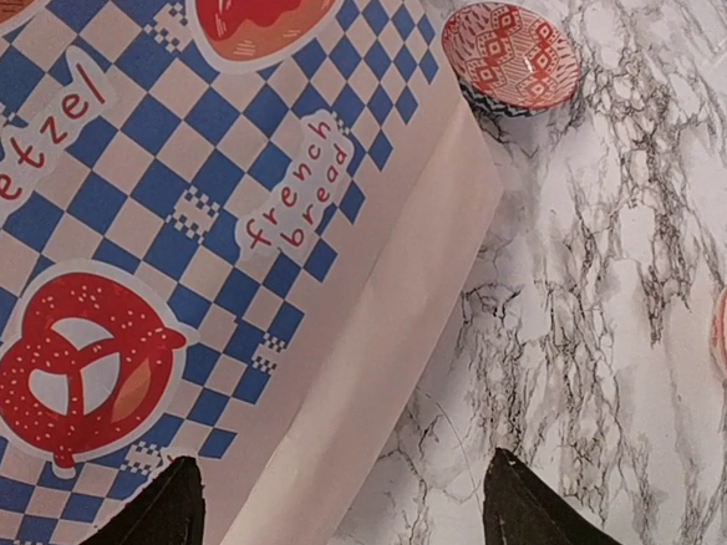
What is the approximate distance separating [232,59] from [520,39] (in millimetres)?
332

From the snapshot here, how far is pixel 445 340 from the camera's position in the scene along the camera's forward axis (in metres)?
0.307

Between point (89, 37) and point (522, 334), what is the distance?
313 mm

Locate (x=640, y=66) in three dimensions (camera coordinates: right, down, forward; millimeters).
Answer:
(310, -224, 370)

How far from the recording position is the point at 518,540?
3.06 inches

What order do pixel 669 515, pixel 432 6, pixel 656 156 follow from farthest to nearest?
pixel 432 6 → pixel 656 156 → pixel 669 515

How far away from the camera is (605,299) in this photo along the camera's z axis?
1.025 ft

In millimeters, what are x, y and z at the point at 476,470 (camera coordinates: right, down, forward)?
(83, 145, 284)

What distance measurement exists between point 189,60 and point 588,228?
328 mm

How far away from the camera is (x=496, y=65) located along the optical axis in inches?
13.82

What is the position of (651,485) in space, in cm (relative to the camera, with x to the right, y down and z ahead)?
(24.4, 17.9, 27.5)

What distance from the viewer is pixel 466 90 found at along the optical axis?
31.2 cm

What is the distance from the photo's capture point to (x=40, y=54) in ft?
0.213

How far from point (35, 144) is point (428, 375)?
0.277 meters

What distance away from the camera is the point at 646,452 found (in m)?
0.282

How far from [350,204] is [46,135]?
0.103 metres

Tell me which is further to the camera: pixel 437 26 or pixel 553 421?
pixel 437 26

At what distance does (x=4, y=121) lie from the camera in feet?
0.215

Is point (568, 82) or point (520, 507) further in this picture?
point (568, 82)

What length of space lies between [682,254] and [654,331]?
0.082m

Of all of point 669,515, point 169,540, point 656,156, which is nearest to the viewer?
point 169,540

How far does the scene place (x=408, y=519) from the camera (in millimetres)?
277
